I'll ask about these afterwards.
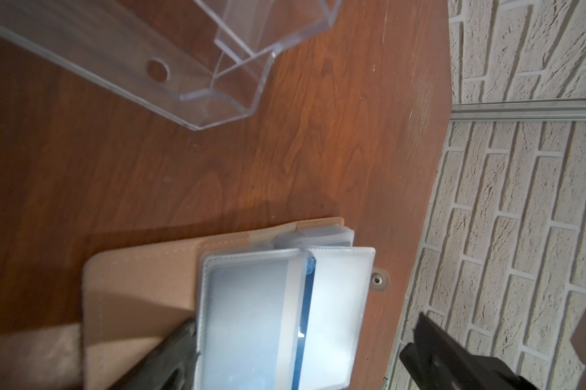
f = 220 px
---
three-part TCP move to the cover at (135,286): left 6.3 cm, up 2.6 cm and back 0.4 cm
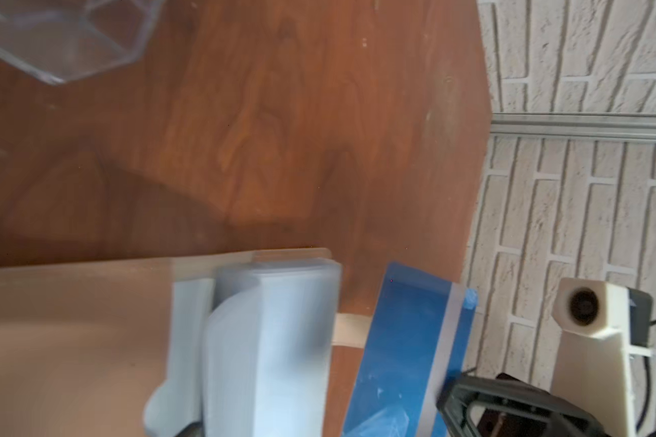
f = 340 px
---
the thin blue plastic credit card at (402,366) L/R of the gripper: right
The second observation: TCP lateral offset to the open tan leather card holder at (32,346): left 9.4 cm
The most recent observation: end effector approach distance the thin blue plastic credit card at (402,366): 6.1 cm
